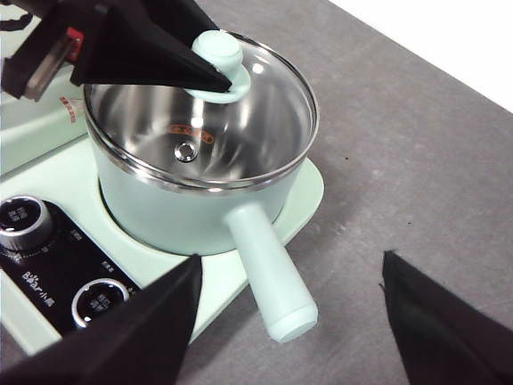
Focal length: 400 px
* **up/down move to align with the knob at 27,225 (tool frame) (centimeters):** 5.8 down
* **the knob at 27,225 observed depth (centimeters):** 26.6
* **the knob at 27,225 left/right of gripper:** left
